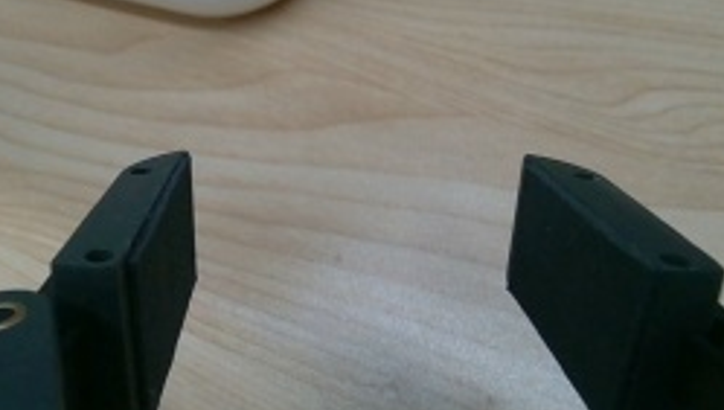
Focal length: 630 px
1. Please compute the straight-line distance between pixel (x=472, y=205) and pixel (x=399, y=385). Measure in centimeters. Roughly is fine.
5 cm
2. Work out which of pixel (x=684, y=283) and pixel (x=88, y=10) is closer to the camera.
pixel (x=684, y=283)
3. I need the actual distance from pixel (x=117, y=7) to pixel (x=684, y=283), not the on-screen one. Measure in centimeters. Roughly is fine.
21 cm
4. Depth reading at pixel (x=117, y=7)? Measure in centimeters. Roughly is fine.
22 cm
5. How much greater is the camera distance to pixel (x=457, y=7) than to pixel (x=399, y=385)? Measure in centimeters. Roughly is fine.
7 cm
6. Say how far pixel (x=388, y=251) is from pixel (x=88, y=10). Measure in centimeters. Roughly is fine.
15 cm
